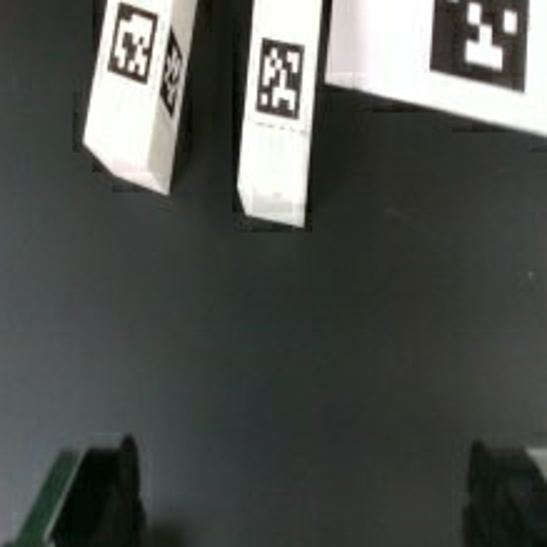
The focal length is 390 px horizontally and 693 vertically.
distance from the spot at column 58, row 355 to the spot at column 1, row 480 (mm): 45
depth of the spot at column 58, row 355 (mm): 204
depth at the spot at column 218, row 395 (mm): 198
